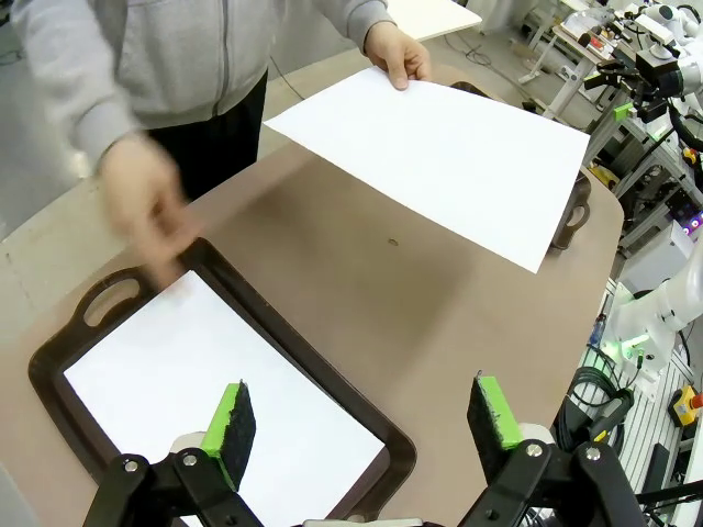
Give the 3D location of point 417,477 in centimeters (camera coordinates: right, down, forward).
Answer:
(8.2, 25.3, 41.9)

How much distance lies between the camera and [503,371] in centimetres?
51.7

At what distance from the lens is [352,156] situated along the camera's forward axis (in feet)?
1.268

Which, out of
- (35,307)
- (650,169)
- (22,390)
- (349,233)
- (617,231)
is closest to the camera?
(22,390)

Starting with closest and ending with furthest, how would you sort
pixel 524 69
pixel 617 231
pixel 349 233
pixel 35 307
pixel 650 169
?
pixel 349 233, pixel 617 231, pixel 35 307, pixel 650 169, pixel 524 69

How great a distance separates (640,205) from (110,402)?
2.765 meters

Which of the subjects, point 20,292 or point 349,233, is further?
point 20,292

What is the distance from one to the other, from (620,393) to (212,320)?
791 mm

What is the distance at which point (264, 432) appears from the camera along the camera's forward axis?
0.404m

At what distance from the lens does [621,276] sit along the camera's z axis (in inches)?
74.49

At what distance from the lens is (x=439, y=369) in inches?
19.56

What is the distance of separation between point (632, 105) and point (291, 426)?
672mm

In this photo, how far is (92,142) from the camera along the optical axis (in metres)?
0.324

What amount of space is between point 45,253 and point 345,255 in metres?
1.434

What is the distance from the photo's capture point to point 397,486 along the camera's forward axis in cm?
38.7

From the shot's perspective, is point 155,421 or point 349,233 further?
point 349,233

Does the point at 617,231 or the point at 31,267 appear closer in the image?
the point at 617,231

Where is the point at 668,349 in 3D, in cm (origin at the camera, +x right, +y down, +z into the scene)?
(74.6, 19.9, 69.3)

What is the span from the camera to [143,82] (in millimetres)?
464

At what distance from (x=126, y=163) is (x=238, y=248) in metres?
0.212

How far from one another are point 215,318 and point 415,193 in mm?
275

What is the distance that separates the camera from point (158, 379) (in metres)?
0.400

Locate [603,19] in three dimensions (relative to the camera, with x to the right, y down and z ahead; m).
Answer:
(1.670, -1.608, 1.840)
